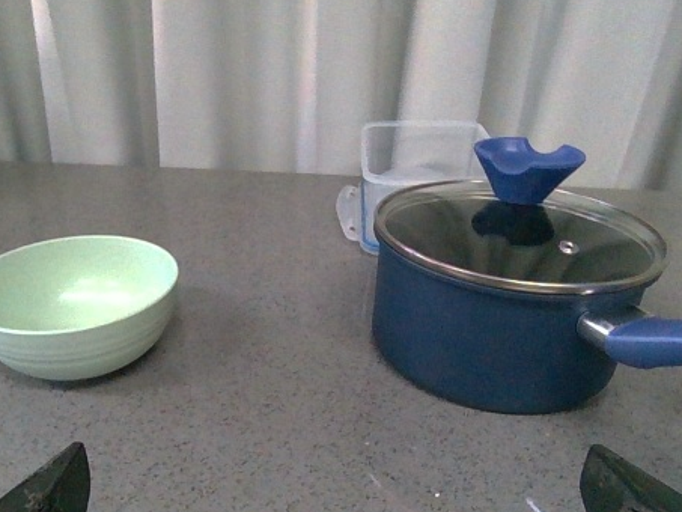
What lateral correction lines the TCP up with the green bowl at pixel (68, 309)?
Options: left by 6.3 inches | right by 6.3 inches

left by 6.3 inches

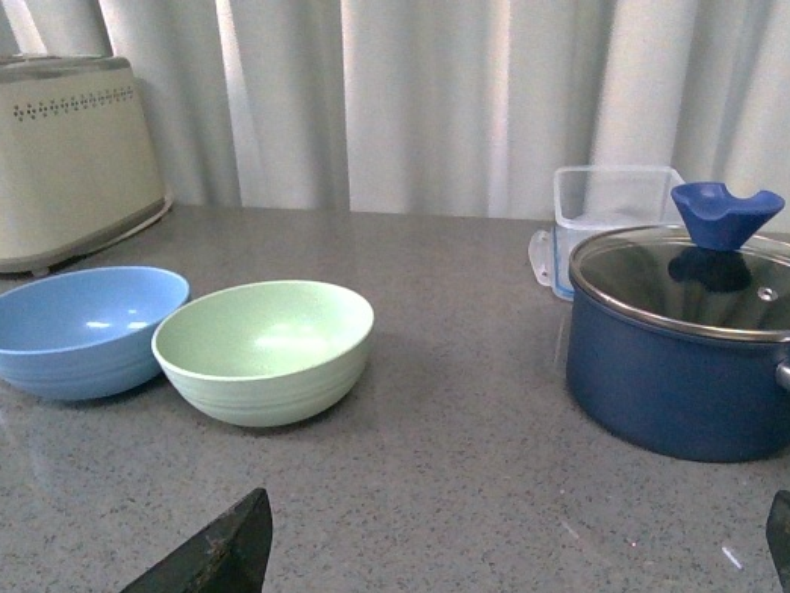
What lateral correction lines the TCP up with the green bowl at pixel (262, 354)?
Options: left by 6.0 inches | right by 6.0 inches

left by 6.0 inches

